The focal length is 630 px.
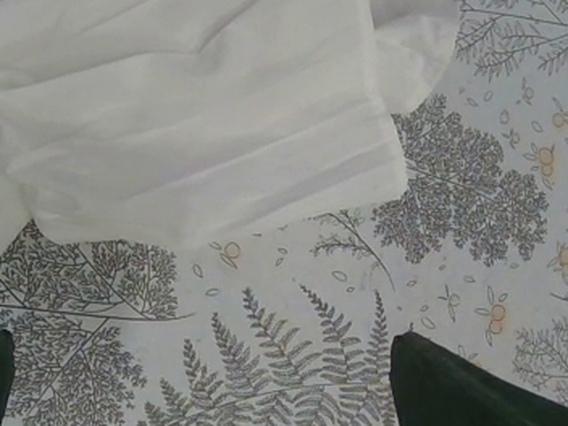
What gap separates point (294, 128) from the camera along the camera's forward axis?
281mm

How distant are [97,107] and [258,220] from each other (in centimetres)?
8.1

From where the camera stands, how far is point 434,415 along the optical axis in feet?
0.400

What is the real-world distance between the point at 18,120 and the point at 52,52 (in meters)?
0.032

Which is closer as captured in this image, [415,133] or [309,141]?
[309,141]

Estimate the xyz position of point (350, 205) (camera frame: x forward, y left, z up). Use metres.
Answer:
(0.305, -0.031, 0.003)

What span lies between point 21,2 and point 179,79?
2.56 inches

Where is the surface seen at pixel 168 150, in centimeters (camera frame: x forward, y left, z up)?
(25.0, 4.6, 2.5)

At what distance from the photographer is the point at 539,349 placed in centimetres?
37.2

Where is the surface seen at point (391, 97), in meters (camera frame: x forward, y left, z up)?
(0.306, -0.049, 0.054)

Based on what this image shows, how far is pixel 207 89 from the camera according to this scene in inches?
10.13

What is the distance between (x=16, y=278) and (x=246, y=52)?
0.433 feet

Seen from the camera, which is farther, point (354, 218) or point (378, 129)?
point (354, 218)

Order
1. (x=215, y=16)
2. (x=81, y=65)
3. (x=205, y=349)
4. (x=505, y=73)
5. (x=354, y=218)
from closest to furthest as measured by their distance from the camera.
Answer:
(x=81, y=65) → (x=215, y=16) → (x=205, y=349) → (x=354, y=218) → (x=505, y=73)

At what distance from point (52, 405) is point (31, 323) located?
0.118 ft

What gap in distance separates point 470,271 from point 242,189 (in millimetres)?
153

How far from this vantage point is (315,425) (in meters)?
0.304

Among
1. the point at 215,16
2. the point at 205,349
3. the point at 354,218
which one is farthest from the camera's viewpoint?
the point at 354,218

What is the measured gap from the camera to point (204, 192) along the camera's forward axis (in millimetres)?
253

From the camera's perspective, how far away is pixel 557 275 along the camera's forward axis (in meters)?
0.381

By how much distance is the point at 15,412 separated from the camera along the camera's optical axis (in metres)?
0.242

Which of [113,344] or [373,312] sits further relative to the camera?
[373,312]

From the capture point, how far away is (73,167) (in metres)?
0.221
